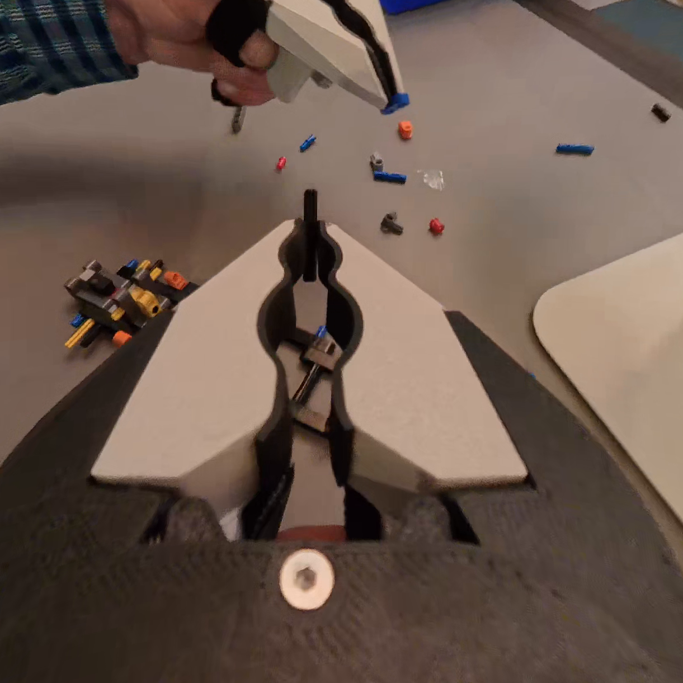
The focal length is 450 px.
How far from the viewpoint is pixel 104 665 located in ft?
0.156

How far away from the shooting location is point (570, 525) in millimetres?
66

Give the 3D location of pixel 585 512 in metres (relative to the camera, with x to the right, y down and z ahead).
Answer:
(0.032, 0.021, 0.067)

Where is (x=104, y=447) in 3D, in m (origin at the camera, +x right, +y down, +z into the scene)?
(-0.036, 0.015, 0.069)

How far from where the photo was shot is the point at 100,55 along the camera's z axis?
254 mm

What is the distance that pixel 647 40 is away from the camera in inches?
15.26

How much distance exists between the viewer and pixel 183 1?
0.662 ft

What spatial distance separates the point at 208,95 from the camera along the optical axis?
37.4cm

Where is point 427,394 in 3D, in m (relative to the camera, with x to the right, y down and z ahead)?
(0.014, 0.008, 0.080)

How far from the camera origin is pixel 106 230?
0.306m

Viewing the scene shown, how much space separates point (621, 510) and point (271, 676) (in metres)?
0.049

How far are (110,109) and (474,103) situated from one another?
32.5 centimetres

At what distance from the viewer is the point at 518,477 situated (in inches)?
2.76

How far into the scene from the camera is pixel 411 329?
0.092 metres

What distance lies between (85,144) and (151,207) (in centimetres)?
11.0
